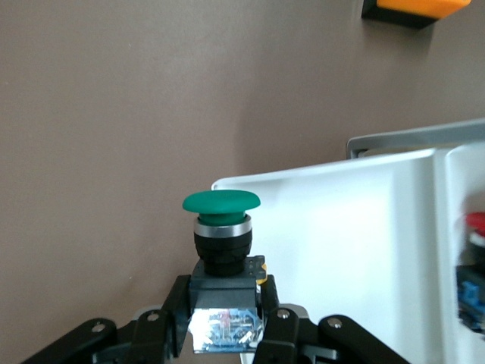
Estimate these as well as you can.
Input: How far does the green cap located at <221, 201> extend at its longest?
Output: About 3 cm
Input: What depth does the camera see the drawer located at <341, 227> at?
Output: About 27 cm
Input: Camera-to-green cap located at <221, 201> range?
Output: About 14 cm
